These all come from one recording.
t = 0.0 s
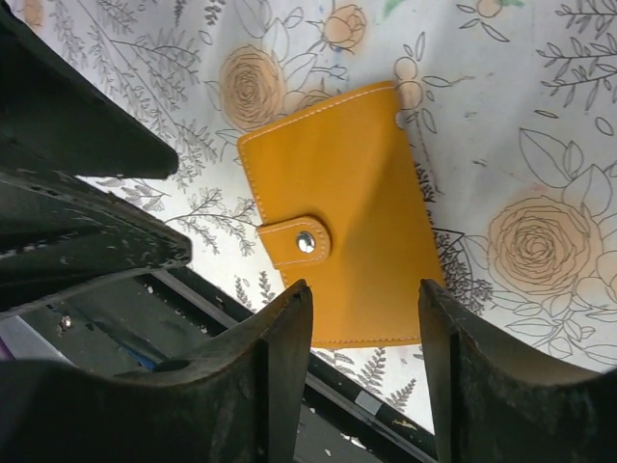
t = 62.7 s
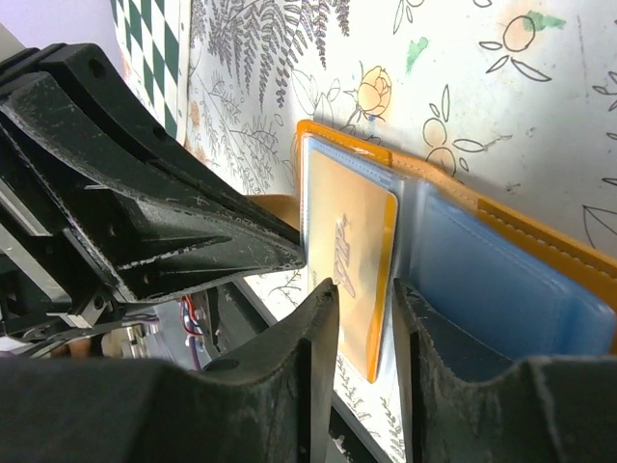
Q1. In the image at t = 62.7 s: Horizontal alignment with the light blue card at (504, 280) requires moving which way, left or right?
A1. right

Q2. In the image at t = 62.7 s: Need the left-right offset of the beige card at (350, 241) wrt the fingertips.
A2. 0.6 cm left

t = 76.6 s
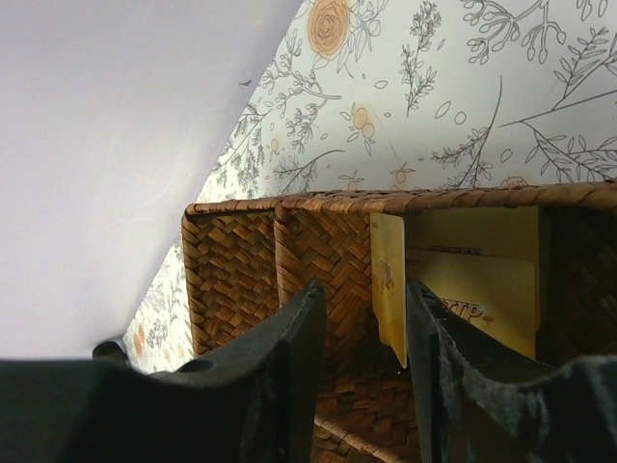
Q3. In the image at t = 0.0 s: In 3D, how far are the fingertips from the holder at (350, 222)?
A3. approx. 3.2 cm

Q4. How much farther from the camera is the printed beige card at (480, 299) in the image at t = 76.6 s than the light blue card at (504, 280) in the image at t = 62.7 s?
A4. 6.8 cm

